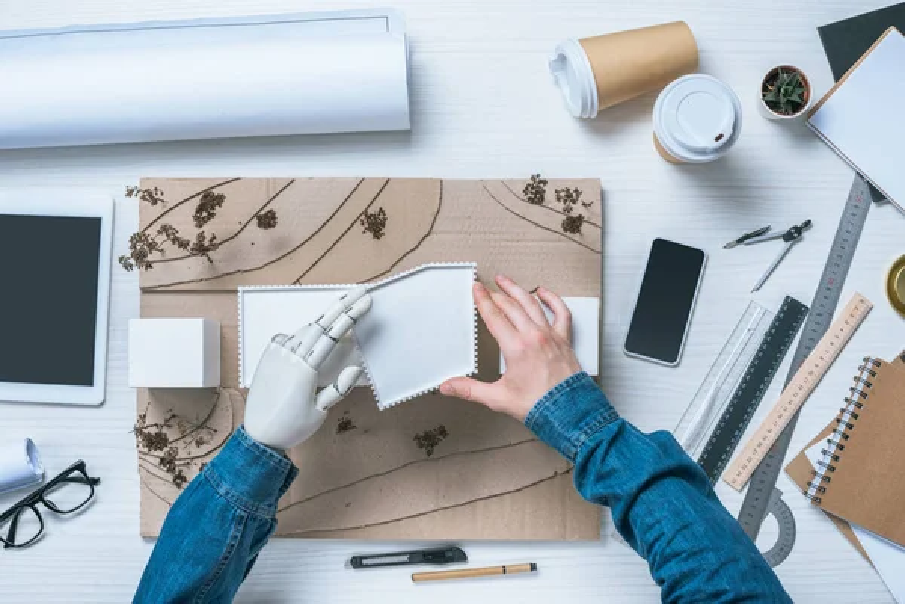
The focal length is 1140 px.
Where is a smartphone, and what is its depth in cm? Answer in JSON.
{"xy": [665, 302], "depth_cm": 123.8}
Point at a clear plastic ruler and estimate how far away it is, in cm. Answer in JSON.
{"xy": [723, 379], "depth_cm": 124.4}
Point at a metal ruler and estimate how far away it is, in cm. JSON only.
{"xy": [810, 335], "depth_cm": 125.0}
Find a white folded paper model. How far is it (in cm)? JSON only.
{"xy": [383, 338], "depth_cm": 112.9}
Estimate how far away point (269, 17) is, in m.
1.233
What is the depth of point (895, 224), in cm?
124.9
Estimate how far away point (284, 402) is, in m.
1.107
